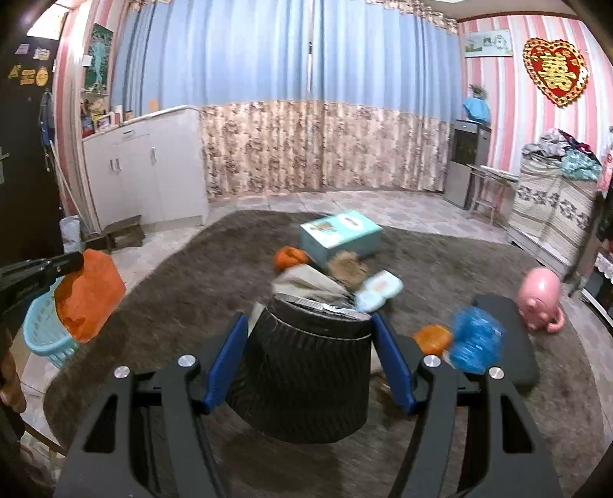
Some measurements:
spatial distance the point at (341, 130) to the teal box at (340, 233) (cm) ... 220.7
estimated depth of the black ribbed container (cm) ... 9.2
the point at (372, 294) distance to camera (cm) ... 28.3
